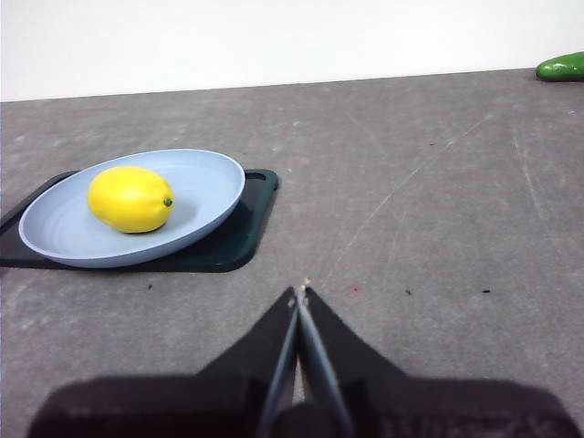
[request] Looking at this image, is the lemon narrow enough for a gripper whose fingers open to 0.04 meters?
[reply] No
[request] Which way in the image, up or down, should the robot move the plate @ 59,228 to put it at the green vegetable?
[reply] Up
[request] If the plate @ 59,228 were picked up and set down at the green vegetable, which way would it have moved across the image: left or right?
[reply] Right
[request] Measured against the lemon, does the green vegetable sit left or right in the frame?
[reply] Right
